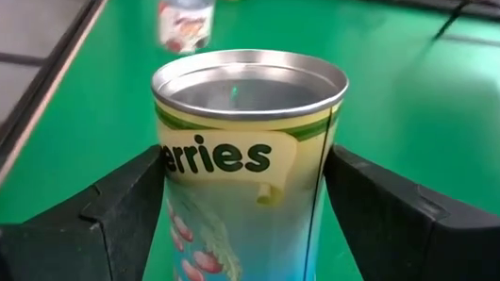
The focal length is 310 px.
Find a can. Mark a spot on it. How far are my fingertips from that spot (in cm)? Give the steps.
Where the fingertips would meet: pixel (252, 161), depth ≈ 10.9 cm
Can: pixel (247, 102), depth ≈ 10.8 cm
Forward = object depth - fingertip depth = 10.8 - 10.9 = -0.1 cm
Right of the fingertips ≈ -0.2 cm
Down from the fingertips ≈ -2.1 cm
Total distance = √(forward² + right² + down²) = √((-0.1)² + (-0.2)² + (-2.1)²) = 2.1 cm
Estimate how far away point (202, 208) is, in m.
0.092
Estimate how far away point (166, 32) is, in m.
0.355
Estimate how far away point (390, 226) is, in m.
0.071
